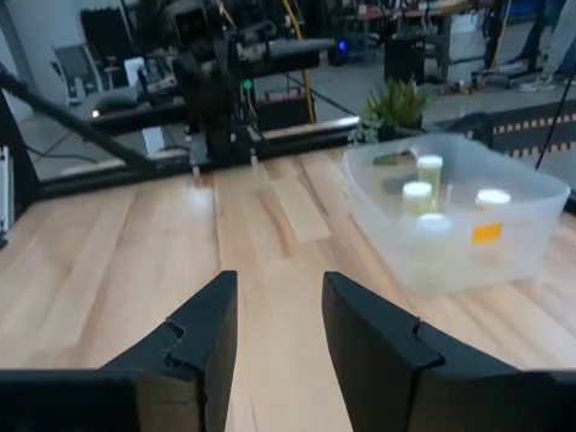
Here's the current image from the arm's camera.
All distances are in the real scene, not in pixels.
Please estimate how far the spot at pixel 228,333 lies from the spot at pixel 450,65. A rough figure will do.
Roughly 517cm.
From the camera's point of view, is the spot at pixel 228,333 or the spot at pixel 433,177 farther away?
The spot at pixel 433,177.
which one is more distant the spot at pixel 427,29 or the spot at pixel 178,204
The spot at pixel 427,29.
Does the gap between the lens and the spot at pixel 441,338 exceed 20cm? True or false?
False.
What is the depth value of the spot at pixel 529,25? A rough figure will do.
Roughly 439cm.
What's the camera depth reading for the spot at pixel 450,65? A rough figure will do.
Roughly 461cm.
